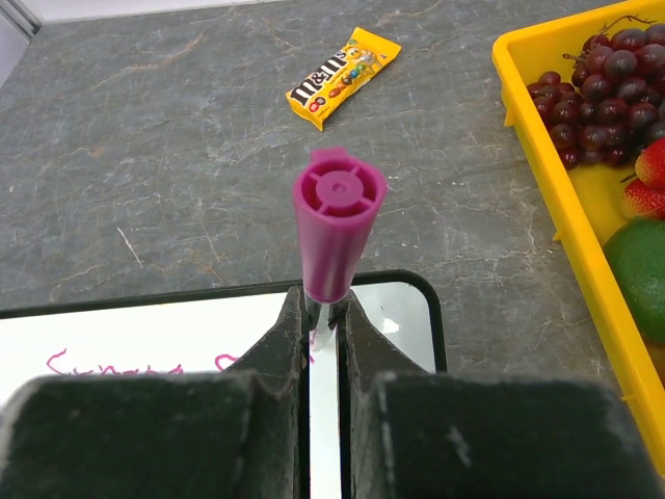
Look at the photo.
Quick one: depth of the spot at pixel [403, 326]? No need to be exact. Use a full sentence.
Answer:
The distance between the lens and the spot at pixel [403, 326] is 21 cm.
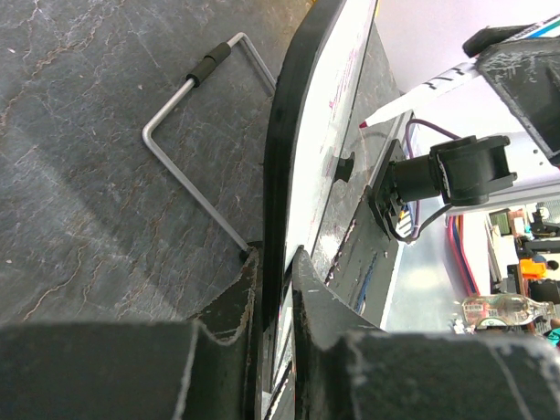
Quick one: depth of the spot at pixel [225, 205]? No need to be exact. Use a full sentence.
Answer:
The distance between the lens and the spot at pixel [225, 205] is 25 cm.
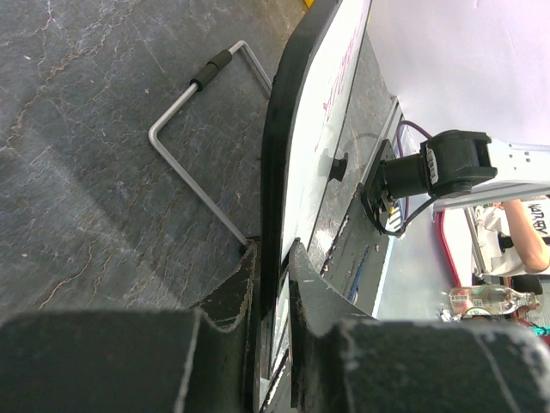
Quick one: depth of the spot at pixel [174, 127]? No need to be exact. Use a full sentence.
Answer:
The distance between the lens and the spot at pixel [174, 127] is 22 cm.
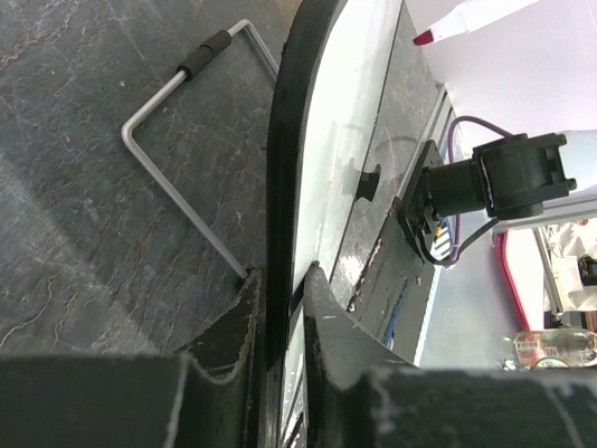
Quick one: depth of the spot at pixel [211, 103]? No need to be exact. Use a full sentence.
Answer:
The distance between the lens and the spot at pixel [211, 103] is 26 cm.
